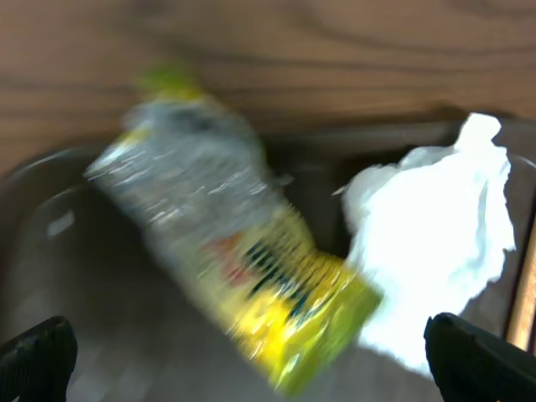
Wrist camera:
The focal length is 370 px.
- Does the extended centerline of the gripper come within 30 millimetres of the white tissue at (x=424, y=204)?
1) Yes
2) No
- 2) No
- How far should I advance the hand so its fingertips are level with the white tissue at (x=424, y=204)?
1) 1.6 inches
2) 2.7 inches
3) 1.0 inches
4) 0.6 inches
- 2) 2.7 inches
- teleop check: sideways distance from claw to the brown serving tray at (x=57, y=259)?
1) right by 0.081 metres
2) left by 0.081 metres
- 2) left by 0.081 metres
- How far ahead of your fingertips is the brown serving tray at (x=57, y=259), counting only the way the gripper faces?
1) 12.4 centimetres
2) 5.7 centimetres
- 2) 5.7 centimetres
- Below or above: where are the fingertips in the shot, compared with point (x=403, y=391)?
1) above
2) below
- 1) above
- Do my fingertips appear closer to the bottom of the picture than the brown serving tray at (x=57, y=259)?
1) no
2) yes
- 2) yes
